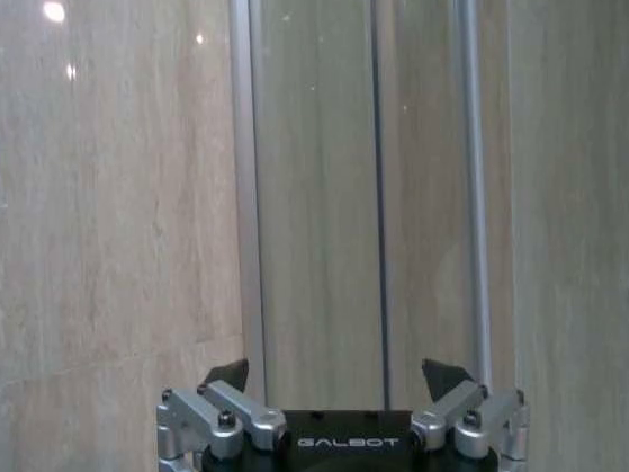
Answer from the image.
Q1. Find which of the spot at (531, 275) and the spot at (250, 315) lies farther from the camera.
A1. The spot at (531, 275)

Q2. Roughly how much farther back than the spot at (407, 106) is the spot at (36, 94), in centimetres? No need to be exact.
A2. About 20cm

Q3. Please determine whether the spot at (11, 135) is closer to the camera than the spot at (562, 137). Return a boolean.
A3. True

